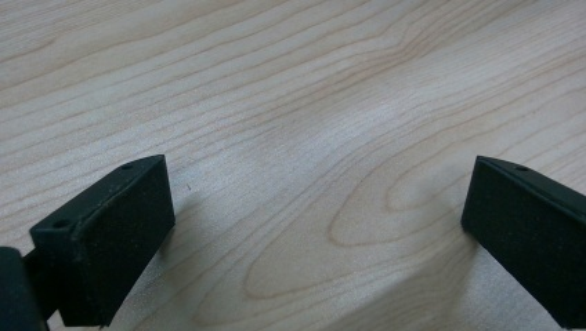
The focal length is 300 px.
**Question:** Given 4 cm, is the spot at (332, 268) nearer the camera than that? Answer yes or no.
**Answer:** No.

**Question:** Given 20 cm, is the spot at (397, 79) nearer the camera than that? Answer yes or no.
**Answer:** Yes.

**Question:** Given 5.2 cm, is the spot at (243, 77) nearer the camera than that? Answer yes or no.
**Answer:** No.

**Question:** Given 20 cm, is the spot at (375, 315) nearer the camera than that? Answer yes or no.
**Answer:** Yes.

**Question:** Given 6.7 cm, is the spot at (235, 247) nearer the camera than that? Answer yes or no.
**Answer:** No.

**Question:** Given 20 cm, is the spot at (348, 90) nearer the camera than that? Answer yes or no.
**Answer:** Yes.

